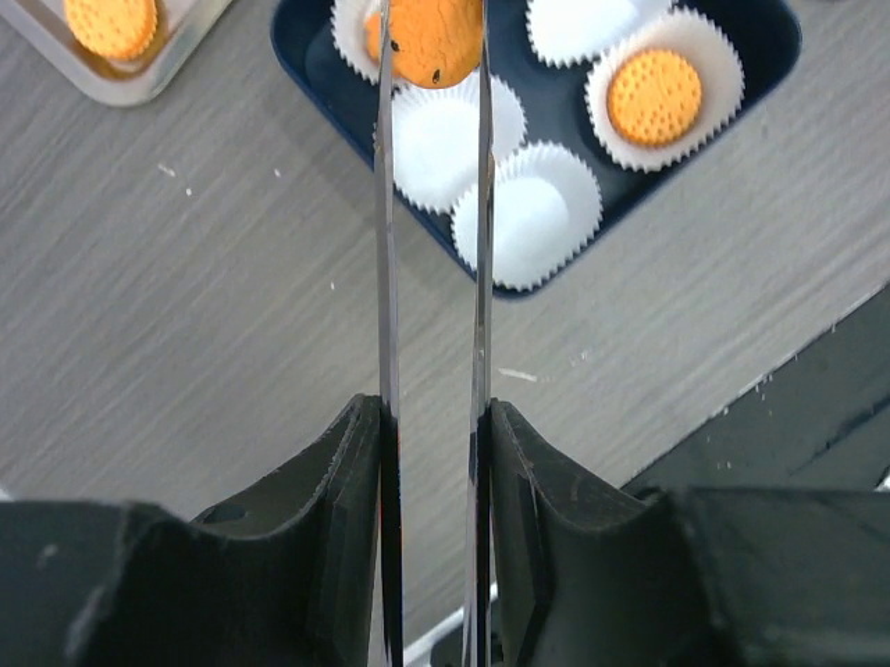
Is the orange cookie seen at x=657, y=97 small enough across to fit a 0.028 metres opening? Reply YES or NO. NO.
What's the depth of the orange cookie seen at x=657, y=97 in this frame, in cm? 28.7 centimetres.
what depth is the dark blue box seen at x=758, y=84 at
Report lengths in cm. 26.2 centimetres.
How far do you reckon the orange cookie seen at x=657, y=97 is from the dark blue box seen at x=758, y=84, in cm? 4.7 centimetres.
